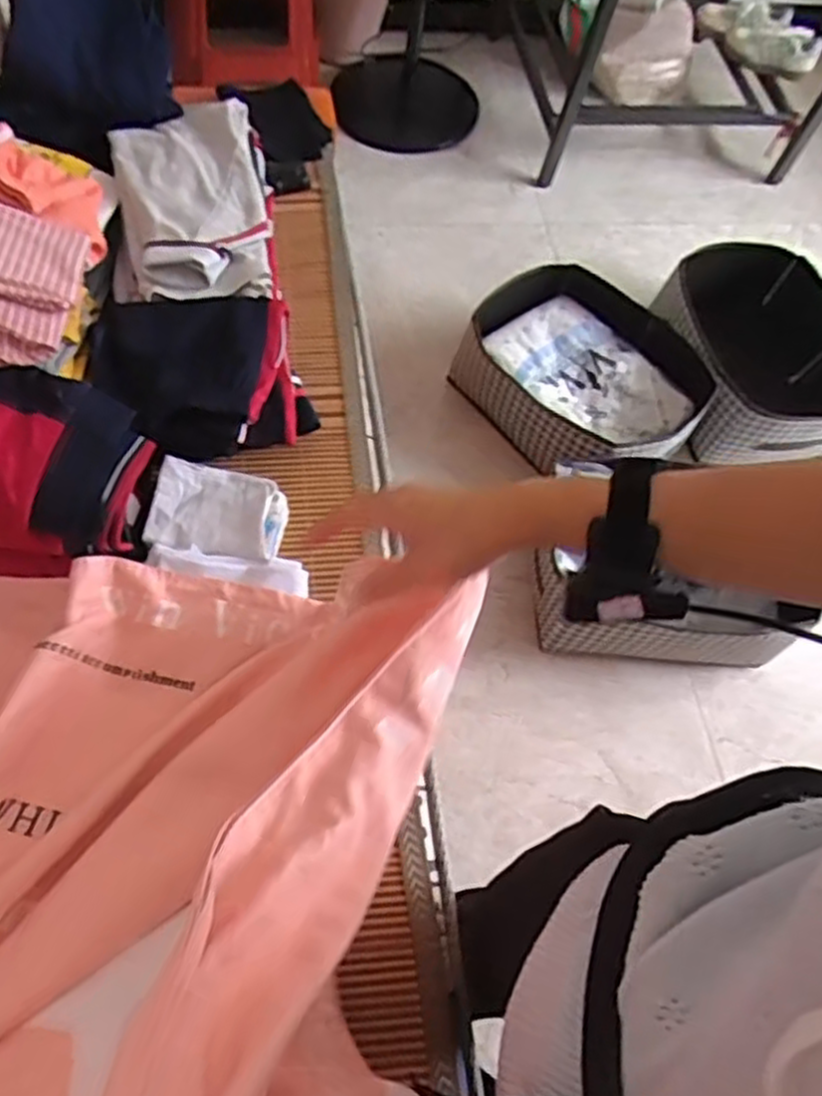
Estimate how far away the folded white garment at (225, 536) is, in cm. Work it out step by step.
Edges: (141, 535), (309, 573)
True size ~ 19.2 cm
Size in pixels = sqrt((309 - 141)**2 + (573 - 535)**2) = 172 px
Focal length ~ 780 px
Distance = focal length * true size / size in pixels = 780 * 19.2 / 172 = 87.1 cm
